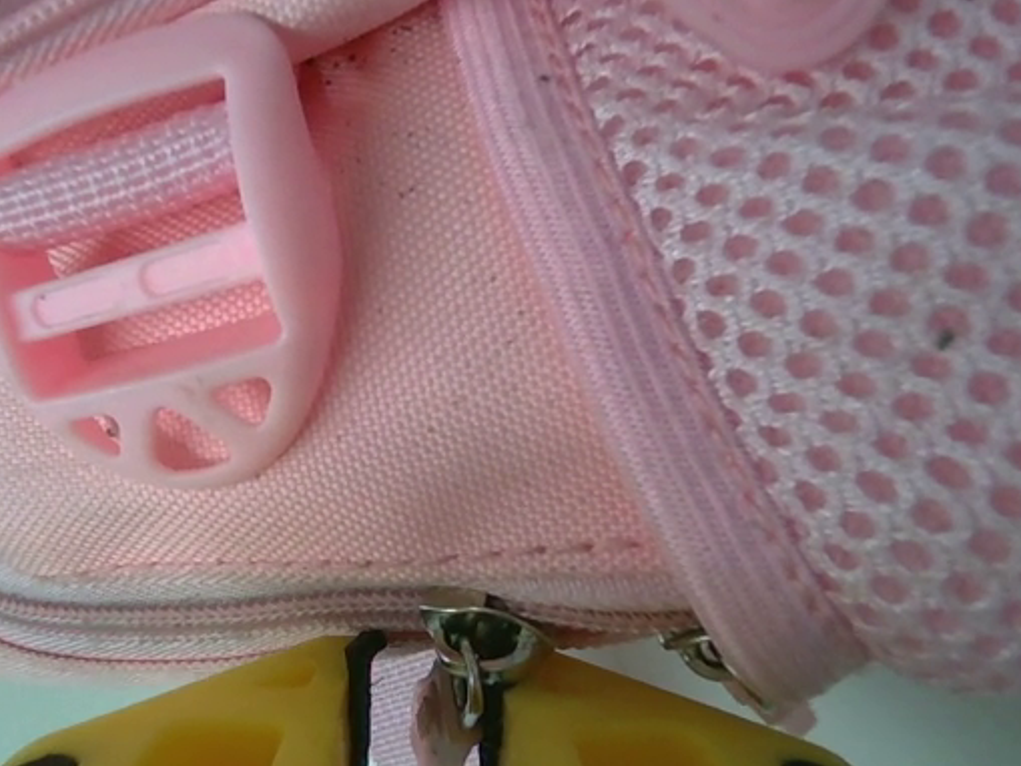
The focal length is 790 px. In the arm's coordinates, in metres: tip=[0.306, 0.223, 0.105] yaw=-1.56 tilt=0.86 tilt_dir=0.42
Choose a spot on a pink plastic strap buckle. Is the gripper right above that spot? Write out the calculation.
Pink plastic strap buckle: pixel (157, 253)
Where the gripper would land: (424, 675)
Error right in the picture ≈ -0.005 m
Error up in the picture ≈ 0.036 m
Picture right, in the arm's axes = (cos(yaw), sin(yaw)) = (cos(-1.56), sin(-1.56)) = (0.011, -1.000)
Picture up, in the arm's axes = (-sin(yaw), cos(yaw)) = (1.000, 0.011)
Move = error right * picture right + error up * picture up = -0.005 * (0.011, -1.000) + 0.036 * (1.000, 0.011) = (0.036, 0.005) m
New position = tip + move = (0.306, 0.223) + (0.036, 0.005) = (0.342, 0.228) m
Length of the move = sqrt(0.036^2 + 0.005^2) = 0.036 m
Lined up (within 0.02 m)? 0.036 >= 0.02, so no
